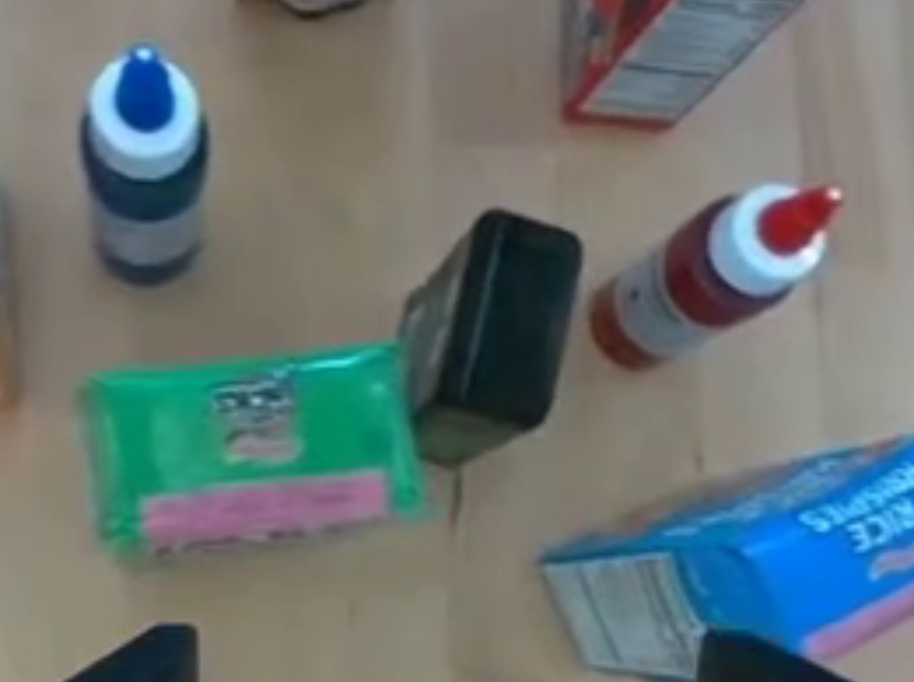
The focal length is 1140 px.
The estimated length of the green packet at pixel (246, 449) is 7.1 centimetres.
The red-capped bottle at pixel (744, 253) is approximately 3.3 centimetres in width.
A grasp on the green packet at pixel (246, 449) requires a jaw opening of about 3.9 centimetres.
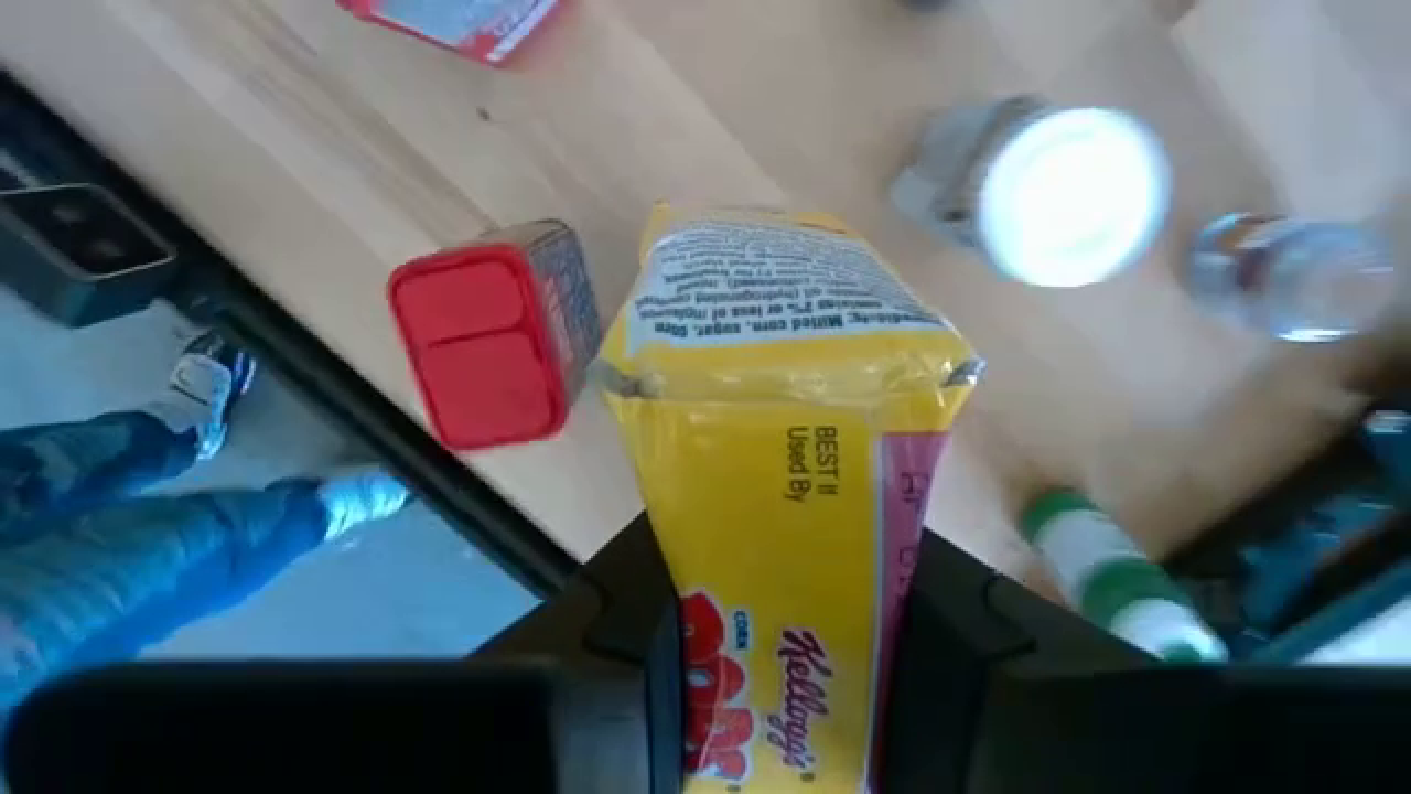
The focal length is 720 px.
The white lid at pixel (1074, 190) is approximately 4.7 centimetres in width.
